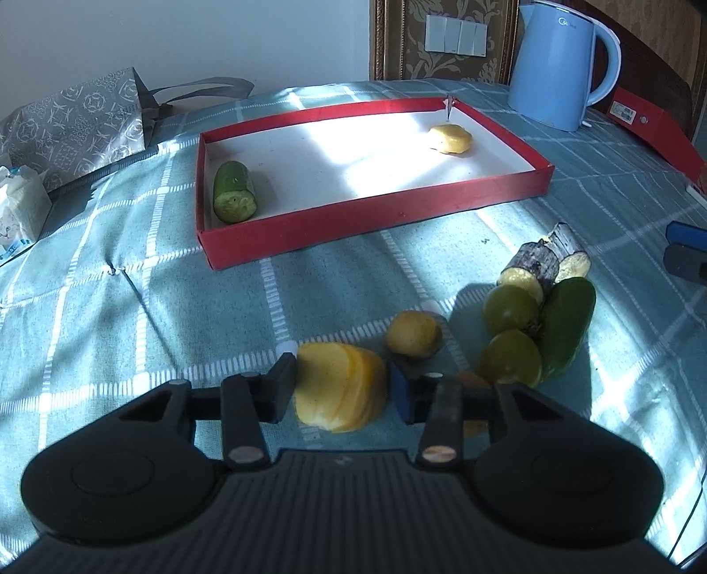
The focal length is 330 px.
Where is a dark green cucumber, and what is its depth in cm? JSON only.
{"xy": [568, 327], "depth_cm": 14.9}
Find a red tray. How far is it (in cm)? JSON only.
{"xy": [376, 221], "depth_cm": 23.0}
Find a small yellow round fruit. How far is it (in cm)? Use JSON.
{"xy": [414, 334], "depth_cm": 16.0}
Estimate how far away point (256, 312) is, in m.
0.192
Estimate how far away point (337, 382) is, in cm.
13.8
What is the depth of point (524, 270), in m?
0.173
